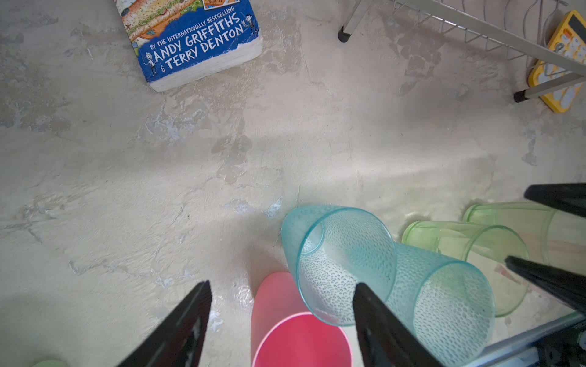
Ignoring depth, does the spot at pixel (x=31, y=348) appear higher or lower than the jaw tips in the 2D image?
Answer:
Lower
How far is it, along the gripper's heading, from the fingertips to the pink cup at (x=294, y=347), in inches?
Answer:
About 2.2 inches
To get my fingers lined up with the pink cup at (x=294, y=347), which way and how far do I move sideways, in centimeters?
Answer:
Right: 1.5 centimeters
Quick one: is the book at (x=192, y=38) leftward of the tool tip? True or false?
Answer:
True
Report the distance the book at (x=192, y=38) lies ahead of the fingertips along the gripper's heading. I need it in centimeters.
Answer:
About 19.2 centimeters
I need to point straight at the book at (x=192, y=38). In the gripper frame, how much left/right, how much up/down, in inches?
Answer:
Left: 3.5 inches, up: 4.4 inches
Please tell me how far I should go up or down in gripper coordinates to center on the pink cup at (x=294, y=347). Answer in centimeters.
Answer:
Down: 15.8 centimeters
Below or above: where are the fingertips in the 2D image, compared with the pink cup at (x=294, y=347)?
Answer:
Above
